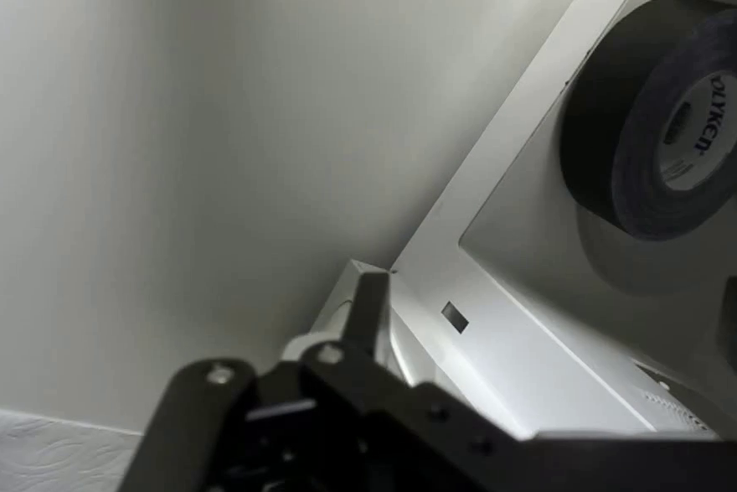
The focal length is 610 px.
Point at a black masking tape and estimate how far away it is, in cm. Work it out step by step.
Position in the image: (672, 105)
Edge pixels: (624, 230), (713, 2)
Apparent size = √((713 − 624)² + (230 − 2)²) = 245 px
Real size ≈ 14.2 cm
Distance from the camera = focal length × real size ÷ apparent size = 610 × 14.2 ÷ 245 = 35.4 cm
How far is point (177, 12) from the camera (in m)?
0.30
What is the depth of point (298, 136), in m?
0.36
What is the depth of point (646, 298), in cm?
53.6
